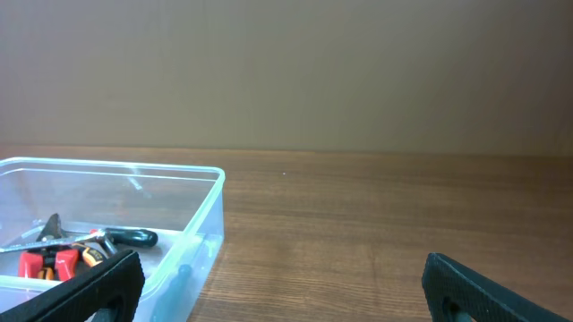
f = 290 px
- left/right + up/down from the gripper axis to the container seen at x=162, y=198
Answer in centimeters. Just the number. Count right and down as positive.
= -15.4, 12.3
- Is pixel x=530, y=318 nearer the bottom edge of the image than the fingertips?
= yes
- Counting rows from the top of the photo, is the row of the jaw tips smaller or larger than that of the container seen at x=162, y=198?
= larger
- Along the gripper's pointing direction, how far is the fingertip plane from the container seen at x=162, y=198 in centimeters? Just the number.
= 23.8
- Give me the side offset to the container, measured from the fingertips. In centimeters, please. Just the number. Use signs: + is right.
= -15.4
